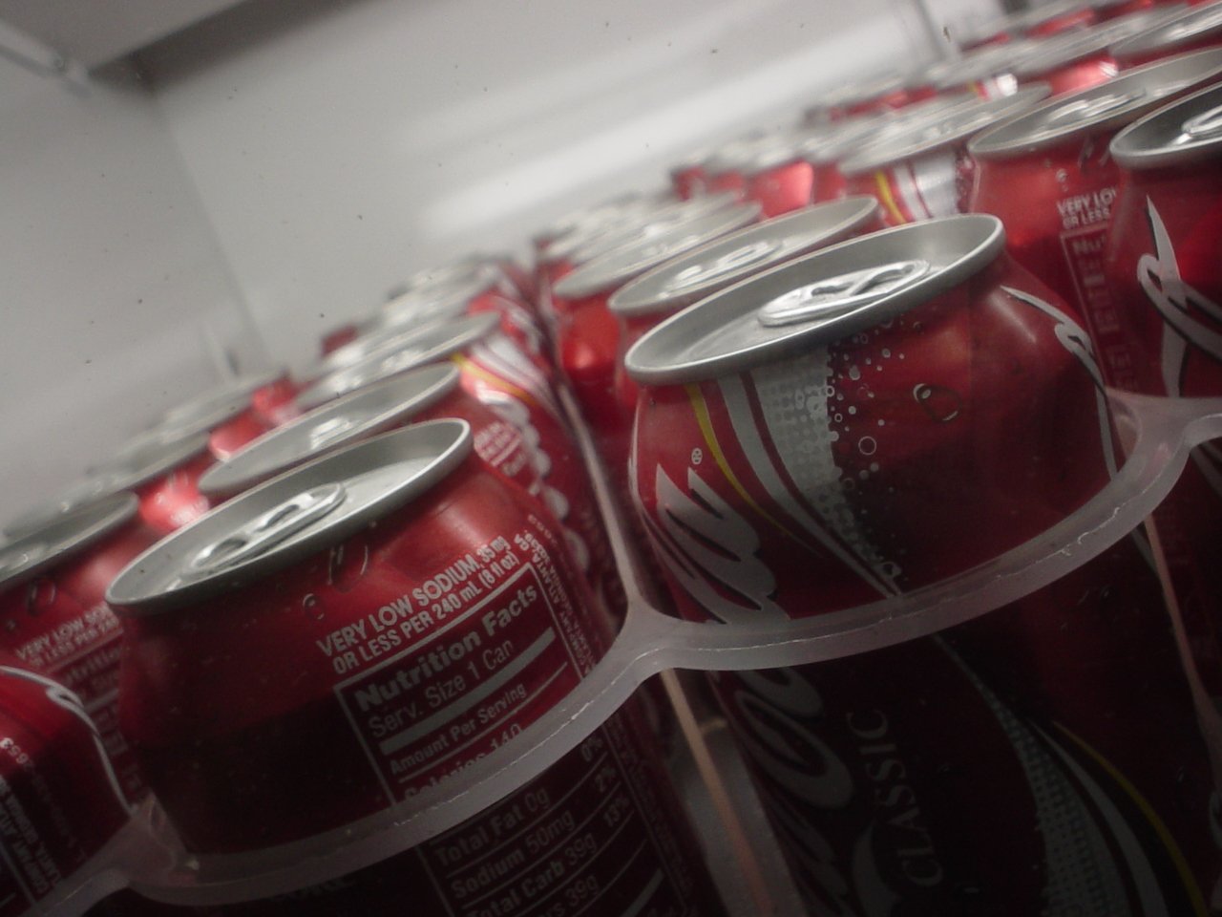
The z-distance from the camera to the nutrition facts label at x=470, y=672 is 20.3 cm.
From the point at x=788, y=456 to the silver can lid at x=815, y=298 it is 2.8 cm.
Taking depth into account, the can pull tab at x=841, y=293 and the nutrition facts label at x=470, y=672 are 7.1 cm apart.
